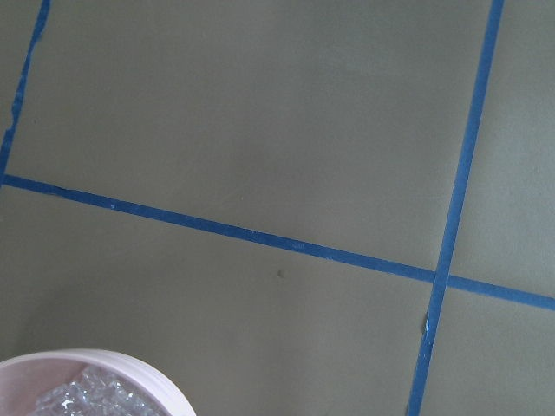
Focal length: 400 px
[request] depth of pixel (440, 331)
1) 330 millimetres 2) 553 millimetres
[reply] 1
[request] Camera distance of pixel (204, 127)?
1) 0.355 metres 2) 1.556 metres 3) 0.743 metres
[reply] 1
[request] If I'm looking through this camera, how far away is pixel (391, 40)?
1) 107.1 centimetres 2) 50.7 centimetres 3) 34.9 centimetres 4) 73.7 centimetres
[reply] 3
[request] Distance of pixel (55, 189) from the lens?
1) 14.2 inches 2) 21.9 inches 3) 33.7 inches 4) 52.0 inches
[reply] 1
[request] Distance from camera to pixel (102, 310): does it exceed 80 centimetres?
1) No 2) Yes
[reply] 1
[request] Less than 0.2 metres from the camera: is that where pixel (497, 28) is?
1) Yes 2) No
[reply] 2
